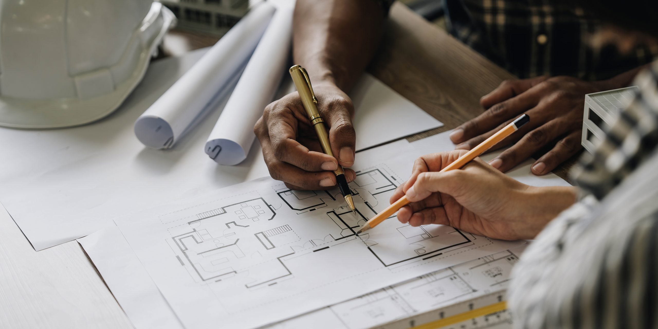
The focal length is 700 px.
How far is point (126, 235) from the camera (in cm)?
59.5
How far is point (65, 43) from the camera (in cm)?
72.1
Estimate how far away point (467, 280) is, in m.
0.548
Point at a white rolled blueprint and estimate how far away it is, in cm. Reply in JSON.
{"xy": [253, 93], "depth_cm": 72.9}
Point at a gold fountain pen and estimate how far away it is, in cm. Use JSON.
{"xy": [319, 126], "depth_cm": 65.2}
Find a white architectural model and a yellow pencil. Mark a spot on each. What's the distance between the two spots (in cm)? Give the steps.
White architectural model: at (602, 113), depth ≈ 60.6 cm
Yellow pencil: at (450, 167), depth ≈ 59.2 cm
Difference in the image plane ≈ 14.1 cm
Depth difference = 60.6 − 59.2 = 1.4 cm
Distance = √(difference in the image plane² + depth difference²) = √(14.1² + 1.4²) = 14.2 cm
